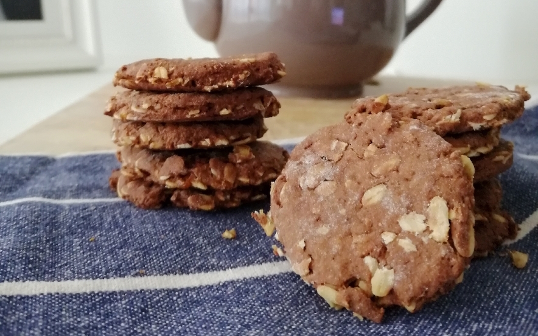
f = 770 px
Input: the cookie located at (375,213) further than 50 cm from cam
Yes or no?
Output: No
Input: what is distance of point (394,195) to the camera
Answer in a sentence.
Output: The depth of point (394,195) is 23.9 cm.
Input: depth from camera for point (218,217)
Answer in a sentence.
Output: The depth of point (218,217) is 29.8 cm.
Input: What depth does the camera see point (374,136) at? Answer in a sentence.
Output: The distance between the lens and point (374,136) is 25.4 cm.
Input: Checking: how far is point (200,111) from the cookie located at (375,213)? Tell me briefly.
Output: Straight-line distance, point (200,111) to the cookie located at (375,213): 8.2 cm.
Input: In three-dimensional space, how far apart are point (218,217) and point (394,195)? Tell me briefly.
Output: Straight-line distance, point (218,217) to point (394,195): 8.4 cm.
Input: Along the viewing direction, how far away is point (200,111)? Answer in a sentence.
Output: Point (200,111) sits 28.5 cm from the camera.
